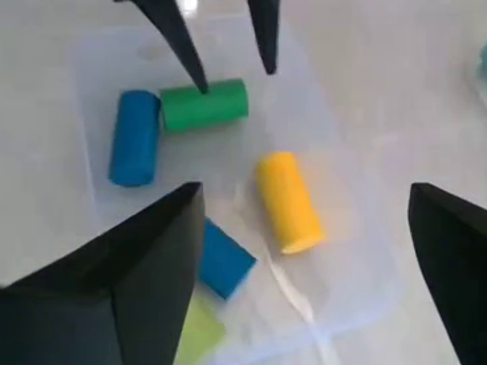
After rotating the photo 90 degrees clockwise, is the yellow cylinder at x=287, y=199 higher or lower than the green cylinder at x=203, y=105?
lower
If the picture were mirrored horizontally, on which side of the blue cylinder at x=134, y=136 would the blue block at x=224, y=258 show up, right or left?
left
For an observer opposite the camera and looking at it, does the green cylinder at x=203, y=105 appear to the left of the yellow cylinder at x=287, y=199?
no
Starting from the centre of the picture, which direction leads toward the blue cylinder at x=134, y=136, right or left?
left
